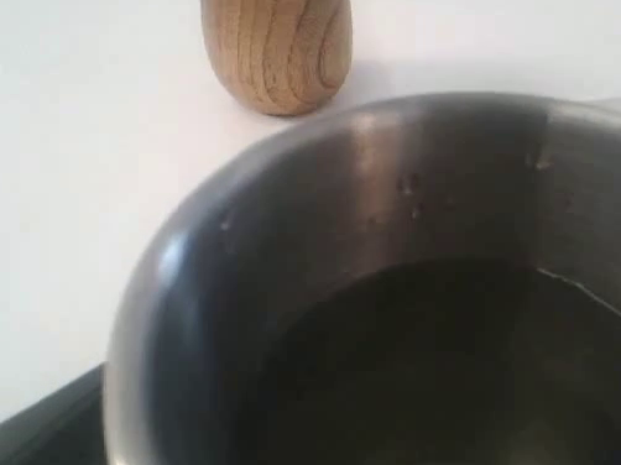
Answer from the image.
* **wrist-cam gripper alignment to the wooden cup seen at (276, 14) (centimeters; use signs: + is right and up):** -5.6, 6.4
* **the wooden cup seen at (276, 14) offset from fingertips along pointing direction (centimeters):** 19.8
